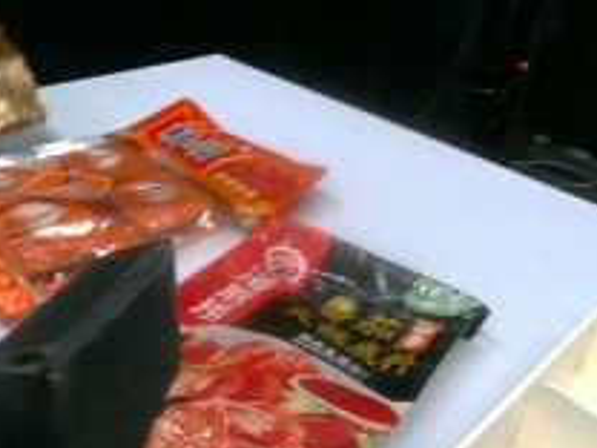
**Question:** Work out whether the sauce pouch at 308,380 or the point at 360,176 is the more distant one. If something is missing from the image, reply can't see it.
**Answer:** point at 360,176

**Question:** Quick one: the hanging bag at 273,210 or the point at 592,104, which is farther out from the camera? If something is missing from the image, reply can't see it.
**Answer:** can't see it

